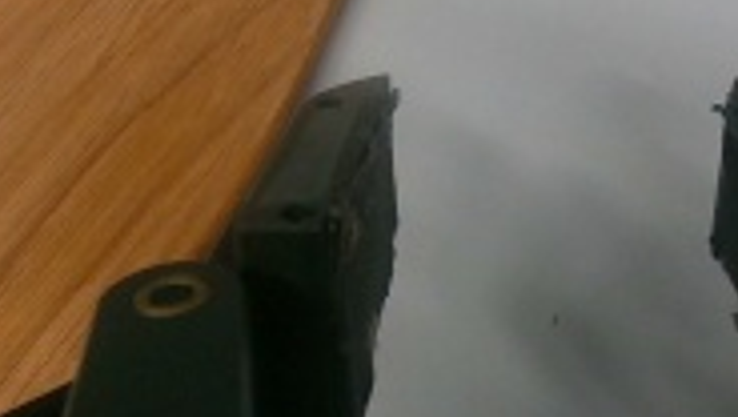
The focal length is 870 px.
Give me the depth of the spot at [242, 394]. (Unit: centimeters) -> 6.3 centimeters or so.
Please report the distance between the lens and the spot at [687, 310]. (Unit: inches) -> That's 5.1 inches.
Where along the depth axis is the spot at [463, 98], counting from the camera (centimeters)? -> The depth is 14.8 centimeters.
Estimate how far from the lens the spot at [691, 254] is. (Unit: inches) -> 5.2 inches or so.
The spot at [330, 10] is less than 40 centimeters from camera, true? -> yes
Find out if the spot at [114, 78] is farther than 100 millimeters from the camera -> yes
